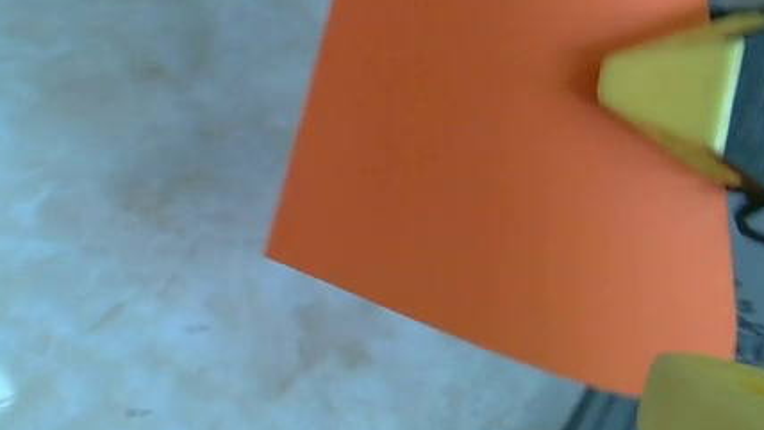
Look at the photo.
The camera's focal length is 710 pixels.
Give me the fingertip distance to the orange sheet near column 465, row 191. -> 126 mm.
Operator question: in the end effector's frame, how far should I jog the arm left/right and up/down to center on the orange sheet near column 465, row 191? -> Right: 51 mm and down: 36 mm.
